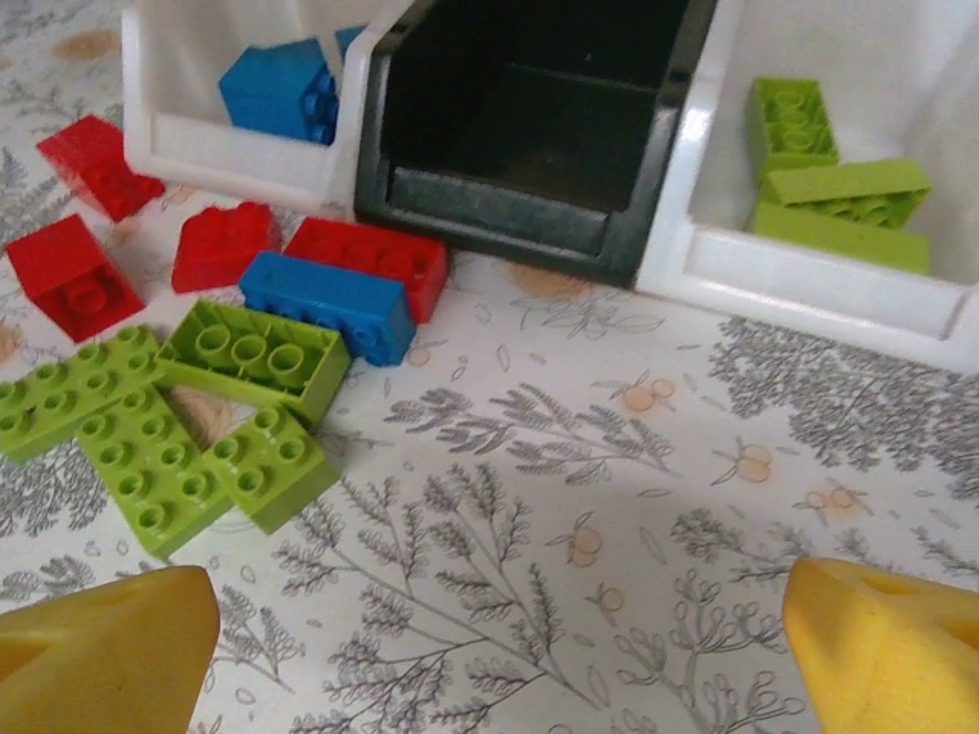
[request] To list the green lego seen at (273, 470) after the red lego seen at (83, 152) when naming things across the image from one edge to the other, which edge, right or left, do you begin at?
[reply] Left.
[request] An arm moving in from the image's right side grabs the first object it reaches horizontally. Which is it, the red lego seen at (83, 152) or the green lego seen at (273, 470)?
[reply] The green lego.
